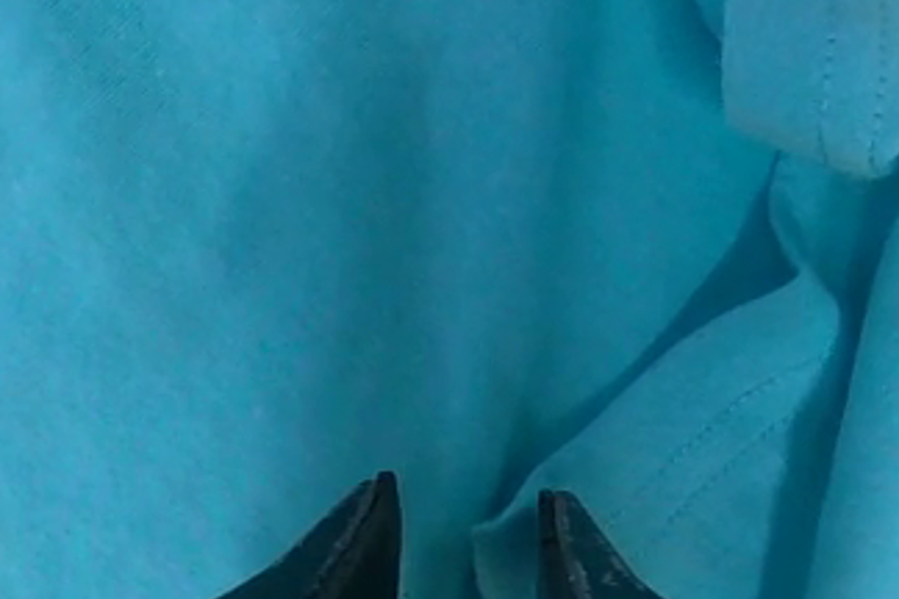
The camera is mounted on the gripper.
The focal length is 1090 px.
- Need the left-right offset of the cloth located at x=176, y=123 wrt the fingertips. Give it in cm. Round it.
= left 4
